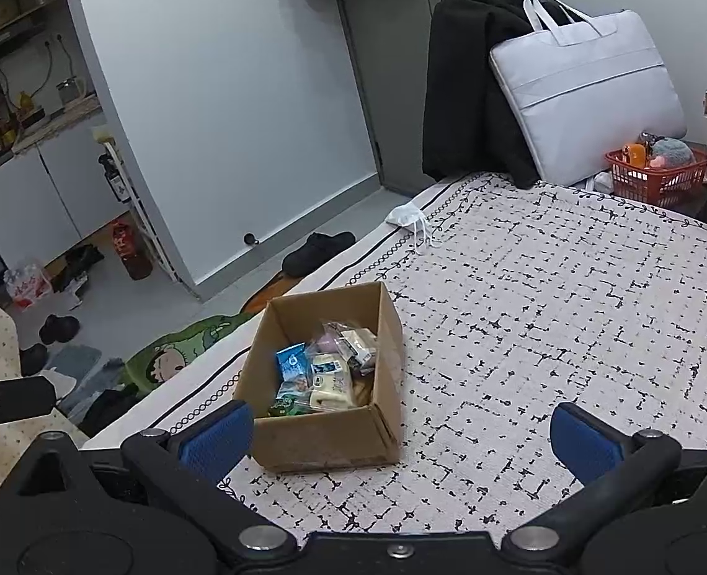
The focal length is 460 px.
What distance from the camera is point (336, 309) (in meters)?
0.570

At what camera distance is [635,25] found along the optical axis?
69.5 cm

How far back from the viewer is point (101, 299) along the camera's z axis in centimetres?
186.6

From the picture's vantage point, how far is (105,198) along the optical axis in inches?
91.34

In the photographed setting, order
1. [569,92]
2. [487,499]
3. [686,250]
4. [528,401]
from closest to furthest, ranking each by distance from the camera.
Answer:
[487,499] → [528,401] → [686,250] → [569,92]

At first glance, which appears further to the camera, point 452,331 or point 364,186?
point 364,186

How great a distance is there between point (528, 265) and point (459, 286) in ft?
0.340

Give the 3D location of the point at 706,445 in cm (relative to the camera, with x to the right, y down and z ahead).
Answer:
(33.8, 15.5, 33.3)

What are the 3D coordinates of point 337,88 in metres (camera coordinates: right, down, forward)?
(-0.074, -0.775, 1.691)

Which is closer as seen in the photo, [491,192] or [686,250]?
[686,250]

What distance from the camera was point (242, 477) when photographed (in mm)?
485

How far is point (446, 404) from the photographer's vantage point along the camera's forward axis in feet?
1.592

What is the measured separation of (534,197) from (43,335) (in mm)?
1928

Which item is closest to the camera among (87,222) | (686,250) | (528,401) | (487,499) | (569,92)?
(487,499)

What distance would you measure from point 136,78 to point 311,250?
83.5 centimetres

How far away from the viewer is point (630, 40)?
694 millimetres

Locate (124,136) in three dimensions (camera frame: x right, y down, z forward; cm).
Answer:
(-73.9, -47.7, 129.1)

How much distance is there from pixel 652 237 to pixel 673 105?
0.380 metres

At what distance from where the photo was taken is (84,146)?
2140 mm

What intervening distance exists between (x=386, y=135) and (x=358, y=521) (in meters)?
1.623

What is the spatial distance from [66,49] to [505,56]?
2.793 meters

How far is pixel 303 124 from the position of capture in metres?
1.660
